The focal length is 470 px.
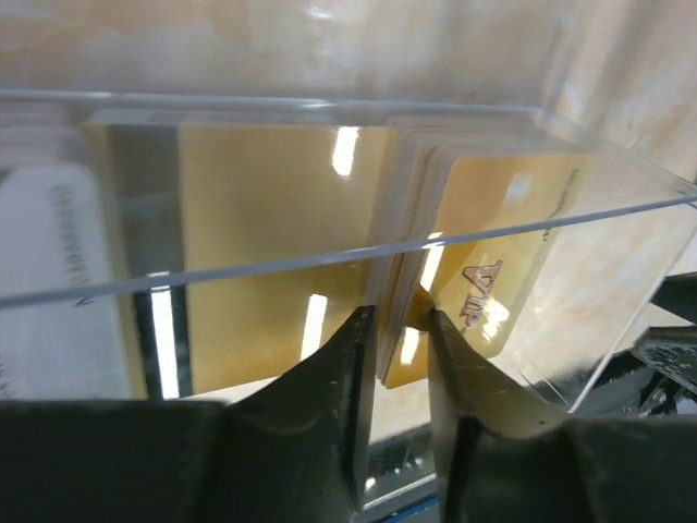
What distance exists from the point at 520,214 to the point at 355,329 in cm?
5.6

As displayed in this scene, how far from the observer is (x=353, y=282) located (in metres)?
0.15

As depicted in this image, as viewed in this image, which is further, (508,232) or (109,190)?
(508,232)

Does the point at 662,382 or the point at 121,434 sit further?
the point at 662,382

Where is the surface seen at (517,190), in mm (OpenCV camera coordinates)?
(46, -20, 124)

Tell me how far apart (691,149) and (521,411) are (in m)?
0.21

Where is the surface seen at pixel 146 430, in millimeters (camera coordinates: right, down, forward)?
(-14, 12, 35)

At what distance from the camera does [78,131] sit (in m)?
0.10

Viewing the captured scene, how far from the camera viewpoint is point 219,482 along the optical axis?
43 millimetres

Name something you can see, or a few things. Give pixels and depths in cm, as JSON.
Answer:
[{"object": "credit cards", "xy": [496, 274], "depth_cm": 14.2}]

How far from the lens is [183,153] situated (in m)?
0.11

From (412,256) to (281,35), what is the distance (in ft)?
0.21

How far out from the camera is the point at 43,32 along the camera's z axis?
9.0cm

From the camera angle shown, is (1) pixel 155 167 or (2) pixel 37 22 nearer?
(2) pixel 37 22

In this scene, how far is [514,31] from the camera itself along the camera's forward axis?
13.0 centimetres

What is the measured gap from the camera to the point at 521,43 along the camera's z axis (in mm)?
133

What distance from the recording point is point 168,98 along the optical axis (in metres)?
0.10
